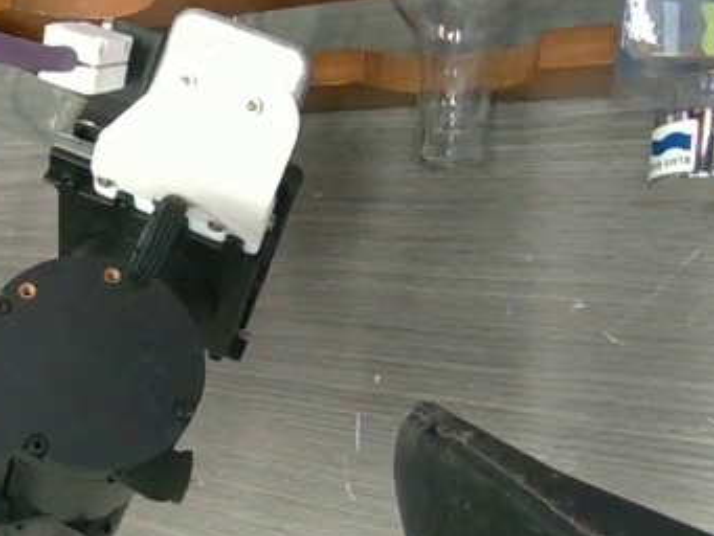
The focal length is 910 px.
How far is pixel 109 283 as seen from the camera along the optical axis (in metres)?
0.22

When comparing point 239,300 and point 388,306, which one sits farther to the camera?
point 388,306

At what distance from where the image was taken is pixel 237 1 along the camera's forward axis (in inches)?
12.32

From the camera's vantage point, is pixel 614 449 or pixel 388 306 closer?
pixel 614 449

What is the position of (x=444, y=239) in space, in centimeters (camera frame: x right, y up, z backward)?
(3.5, 1.2, -40.7)

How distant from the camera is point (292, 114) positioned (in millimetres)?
258

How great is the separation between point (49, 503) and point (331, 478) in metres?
0.20

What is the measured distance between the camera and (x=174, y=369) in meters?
0.21

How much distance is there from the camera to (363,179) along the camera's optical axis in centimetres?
42.7

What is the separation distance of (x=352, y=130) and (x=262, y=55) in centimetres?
17.9

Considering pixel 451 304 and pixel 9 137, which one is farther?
pixel 9 137

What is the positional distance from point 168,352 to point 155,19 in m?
0.17

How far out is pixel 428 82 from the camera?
1.239 ft

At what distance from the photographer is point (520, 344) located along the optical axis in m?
0.39

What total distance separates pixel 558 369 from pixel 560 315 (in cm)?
2.1

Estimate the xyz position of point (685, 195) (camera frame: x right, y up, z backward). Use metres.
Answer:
(0.117, 0.026, -0.371)

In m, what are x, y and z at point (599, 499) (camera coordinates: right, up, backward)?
(0.026, -0.026, -0.107)

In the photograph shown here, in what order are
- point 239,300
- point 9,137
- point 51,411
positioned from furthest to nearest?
1. point 9,137
2. point 239,300
3. point 51,411

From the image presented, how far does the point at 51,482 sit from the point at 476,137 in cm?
21.9

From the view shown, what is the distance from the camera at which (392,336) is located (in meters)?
0.41

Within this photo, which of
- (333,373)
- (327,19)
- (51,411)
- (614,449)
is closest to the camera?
(51,411)

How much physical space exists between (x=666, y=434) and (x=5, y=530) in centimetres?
23.9

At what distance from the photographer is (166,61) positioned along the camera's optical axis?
0.25 m
